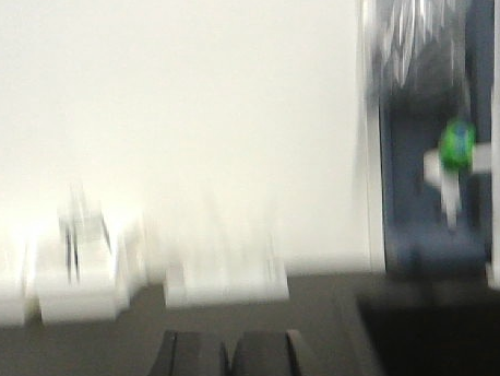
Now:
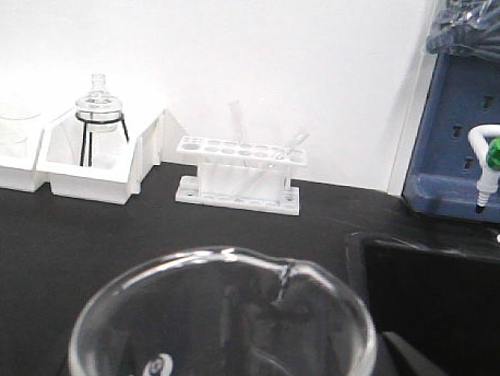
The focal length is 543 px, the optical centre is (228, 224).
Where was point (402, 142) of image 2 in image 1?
[371, 213]
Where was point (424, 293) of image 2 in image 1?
[430, 344]
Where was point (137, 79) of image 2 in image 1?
[116, 202]
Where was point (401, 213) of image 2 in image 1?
[389, 279]
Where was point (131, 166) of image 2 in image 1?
[117, 270]
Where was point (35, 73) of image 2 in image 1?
[21, 215]
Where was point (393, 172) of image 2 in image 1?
[371, 244]
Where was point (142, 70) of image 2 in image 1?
[120, 193]
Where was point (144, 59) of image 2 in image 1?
[121, 183]
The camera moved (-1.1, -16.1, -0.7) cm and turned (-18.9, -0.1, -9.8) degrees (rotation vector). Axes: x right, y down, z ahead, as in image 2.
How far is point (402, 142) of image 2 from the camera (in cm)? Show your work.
Same point in image 1: (371, 213)
Lens distortion: small
With the camera's turn undone = (371, 213) rotated by (18.9, 0.1, 9.8) degrees = (396, 54)
Parallax in y = 54 - 142 = -88 px
Pixels from centre = 54 - 224 = -170 px
Depth = (focal length * move down - pixels from centre * move ahead) / parallax = (543 * (-16.1) - (-170) * (-0.7)) / (-88) = (-8742.3 - 119) / (-88) = -8861.3 / (-88) = 100.7 cm
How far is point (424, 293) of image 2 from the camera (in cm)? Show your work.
Same point in image 1: (430, 344)
Lens distortion: small
With the camera's turn undone = (430, 344) rotated by (18.9, 0.1, 9.8) degrees = (418, 195)
Parallax in y = 195 - 293 = -98 px
Pixels from centre = 195 - 224 = -29 px
Depth = (focal length * move down - pixels from centre * move ahead) / parallax = (543 * (-16.1) - (-29) * (-0.7)) / (-98) = (-8742.3 - 20.3) / (-98) = -8762.6 / (-98) = 89.4 cm
